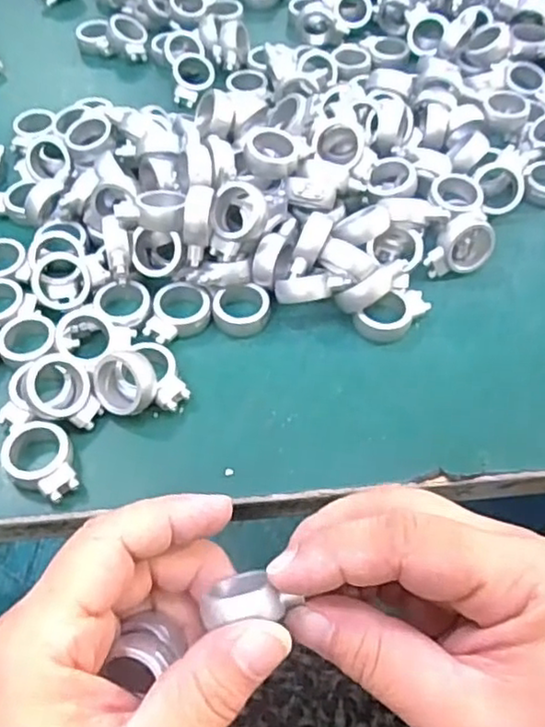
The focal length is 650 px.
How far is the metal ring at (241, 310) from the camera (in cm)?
29.7
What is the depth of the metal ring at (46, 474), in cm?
25.5
